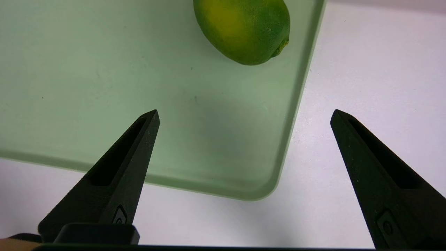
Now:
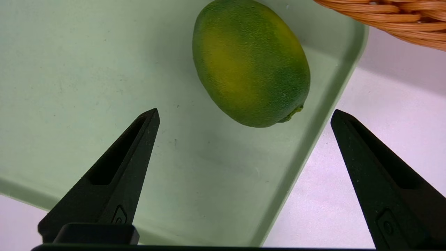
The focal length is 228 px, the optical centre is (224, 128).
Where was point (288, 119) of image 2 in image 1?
[279, 52]
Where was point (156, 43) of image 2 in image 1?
[165, 19]
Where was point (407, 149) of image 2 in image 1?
[387, 65]
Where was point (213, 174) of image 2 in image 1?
[230, 119]
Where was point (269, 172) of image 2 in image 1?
[275, 108]
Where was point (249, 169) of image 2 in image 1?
[258, 109]
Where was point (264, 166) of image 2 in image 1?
[270, 104]
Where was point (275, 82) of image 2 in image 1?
[261, 20]
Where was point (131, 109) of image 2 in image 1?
[155, 79]
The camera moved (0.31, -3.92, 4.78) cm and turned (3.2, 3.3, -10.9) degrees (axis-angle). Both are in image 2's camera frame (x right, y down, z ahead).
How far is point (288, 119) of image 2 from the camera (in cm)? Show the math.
Same point in image 1: (279, 52)
Lens distortion: small
With the camera's turn undone = (279, 52) rotated by (-3.2, -3.3, 10.9) degrees = (276, 77)
Parallax in y = 77 − 119 = -42 px
Pixels from centre = 77 − 128 = -51 px
Depth = (focal length × move down − pixels from centre × move ahead) ÷ parallax = (228 × (-3.92) − (-51) × 4.78) ÷ (-42) = (-893.76 − (-243.78)) ÷ (-42) = -649.98 ÷ (-42) = 15.5 cm
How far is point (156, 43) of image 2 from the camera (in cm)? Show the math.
Same point in image 1: (165, 19)
Lens distortion: small
With the camera's turn undone = (165, 19) rotated by (-3.2, -3.3, 10.9) degrees = (173, 23)
Parallax in y = 23 − 43 = -20 px
Pixels from centre = 23 − 128 = -105 px
Depth = (focal length × move down − pixels from centre × move ahead) ÷ parallax = (228 × (-3.92) − (-105) × 4.78) ÷ (-20) = (-893.76 − (-501.9)) ÷ (-20) = -391.86 ÷ (-20) = 19.6 cm
